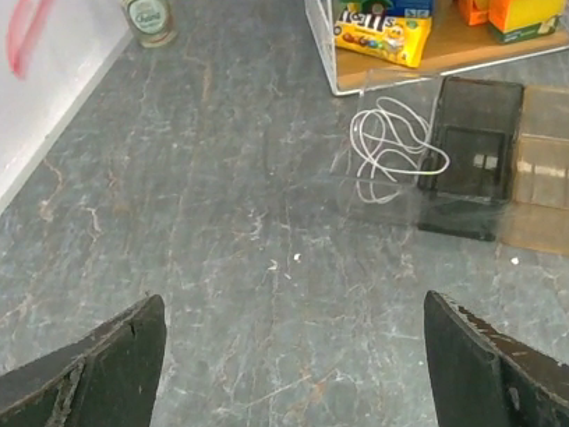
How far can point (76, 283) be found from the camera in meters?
0.552

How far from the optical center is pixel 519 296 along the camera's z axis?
472mm

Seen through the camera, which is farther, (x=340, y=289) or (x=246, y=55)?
(x=246, y=55)

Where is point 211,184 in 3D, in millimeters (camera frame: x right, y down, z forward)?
(-81, -31, 611)

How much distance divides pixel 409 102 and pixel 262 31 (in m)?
0.259

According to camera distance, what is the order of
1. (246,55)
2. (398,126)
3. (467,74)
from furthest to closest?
1. (246,55)
2. (467,74)
3. (398,126)

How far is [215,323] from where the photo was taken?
50.0 centimetres

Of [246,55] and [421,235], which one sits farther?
[246,55]

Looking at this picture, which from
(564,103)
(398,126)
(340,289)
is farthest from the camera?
(398,126)

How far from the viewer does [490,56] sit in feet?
2.197

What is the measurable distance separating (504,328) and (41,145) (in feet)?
1.897

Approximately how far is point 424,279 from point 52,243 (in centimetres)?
38.9

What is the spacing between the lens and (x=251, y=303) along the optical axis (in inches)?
19.98

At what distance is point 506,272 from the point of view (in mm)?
489

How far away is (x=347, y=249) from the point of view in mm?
530

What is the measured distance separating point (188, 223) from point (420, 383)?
0.285 metres

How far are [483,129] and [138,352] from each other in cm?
54.1

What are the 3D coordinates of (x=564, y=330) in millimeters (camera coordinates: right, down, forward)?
(235, 98, 446)

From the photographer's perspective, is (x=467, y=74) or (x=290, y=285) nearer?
(x=290, y=285)

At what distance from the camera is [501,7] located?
2.129 feet

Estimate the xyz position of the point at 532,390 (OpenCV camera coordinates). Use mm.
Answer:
(38, 27, 82)

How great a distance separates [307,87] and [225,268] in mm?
279

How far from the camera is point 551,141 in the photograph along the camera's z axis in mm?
575
